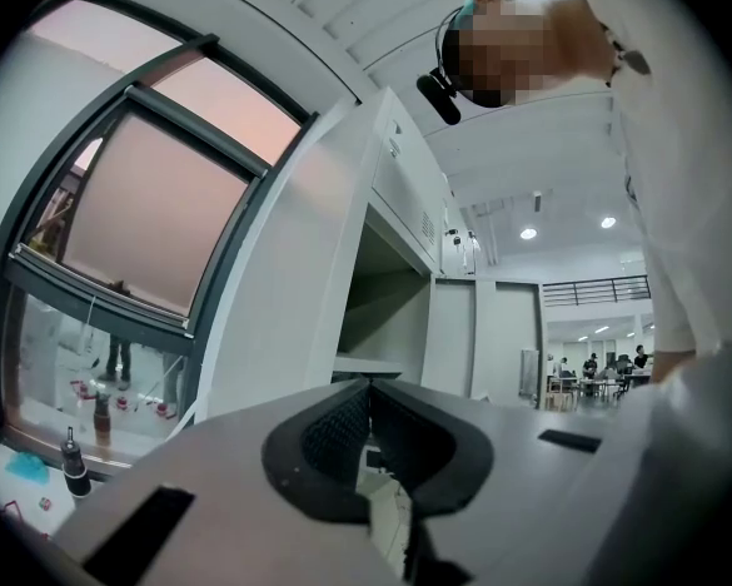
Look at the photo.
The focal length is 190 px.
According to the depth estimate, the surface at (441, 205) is 20.8 inches from the camera.
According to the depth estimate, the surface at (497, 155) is 50.2 inches from the camera.
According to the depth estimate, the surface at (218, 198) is 26.6 inches from the camera.
